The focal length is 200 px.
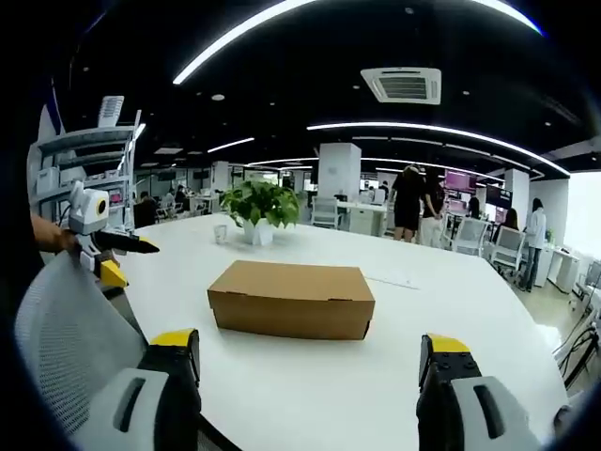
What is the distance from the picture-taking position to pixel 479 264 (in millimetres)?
728

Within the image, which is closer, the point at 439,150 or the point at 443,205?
the point at 443,205

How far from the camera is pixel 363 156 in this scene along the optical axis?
5833 mm

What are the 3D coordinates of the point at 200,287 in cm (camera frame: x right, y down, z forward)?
(-30.6, 12.8, 49.1)

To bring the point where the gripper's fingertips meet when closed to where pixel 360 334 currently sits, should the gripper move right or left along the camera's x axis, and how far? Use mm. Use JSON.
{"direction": "right", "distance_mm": 84}

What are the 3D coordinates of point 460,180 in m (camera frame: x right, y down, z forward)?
(2.548, -1.020, 2.507)

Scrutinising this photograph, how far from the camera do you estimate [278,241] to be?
3.225ft

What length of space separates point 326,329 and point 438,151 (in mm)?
6483

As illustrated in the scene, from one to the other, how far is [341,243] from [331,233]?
230 millimetres

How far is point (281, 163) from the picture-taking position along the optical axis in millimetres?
5739

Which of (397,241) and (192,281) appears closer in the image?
(192,281)

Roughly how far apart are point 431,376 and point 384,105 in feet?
12.742

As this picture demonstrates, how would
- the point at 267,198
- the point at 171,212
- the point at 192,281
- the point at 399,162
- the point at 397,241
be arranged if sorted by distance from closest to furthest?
the point at 192,281 < the point at 267,198 < the point at 397,241 < the point at 171,212 < the point at 399,162

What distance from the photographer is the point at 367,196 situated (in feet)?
18.225

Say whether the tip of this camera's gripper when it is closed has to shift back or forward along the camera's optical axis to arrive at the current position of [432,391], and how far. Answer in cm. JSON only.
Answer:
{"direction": "back", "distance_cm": 7.5}

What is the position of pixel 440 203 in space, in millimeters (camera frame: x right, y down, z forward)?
(1863, -538, 2324)

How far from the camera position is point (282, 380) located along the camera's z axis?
24.2cm

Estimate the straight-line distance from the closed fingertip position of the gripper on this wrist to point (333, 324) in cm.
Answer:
22.2

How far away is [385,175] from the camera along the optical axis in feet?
18.754

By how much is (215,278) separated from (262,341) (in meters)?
0.308

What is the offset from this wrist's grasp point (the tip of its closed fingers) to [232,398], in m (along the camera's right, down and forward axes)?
(-0.117, 0.162, 0.067)

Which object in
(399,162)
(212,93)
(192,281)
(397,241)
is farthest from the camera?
(399,162)

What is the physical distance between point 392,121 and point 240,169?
4653mm

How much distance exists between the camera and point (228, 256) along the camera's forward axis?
73.8cm

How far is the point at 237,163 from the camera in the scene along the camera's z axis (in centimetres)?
577.0

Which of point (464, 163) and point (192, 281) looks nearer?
point (192, 281)

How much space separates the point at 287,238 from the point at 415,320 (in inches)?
31.00
